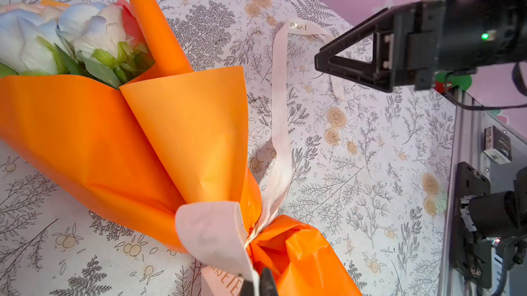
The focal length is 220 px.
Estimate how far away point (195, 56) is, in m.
0.34
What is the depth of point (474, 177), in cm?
42.4
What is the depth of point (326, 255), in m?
0.24
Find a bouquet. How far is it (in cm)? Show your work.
Position in the image: (79, 81)
Opposite edges: (136, 230), (246, 95)
Span in pixels = √((246 - 136)² + (230 - 95)²) = 174 px
Physical span ≈ 13.9 cm
Distance = focal length · physical span / span in pixels = 220 · 13.9 / 174 = 17.6 cm
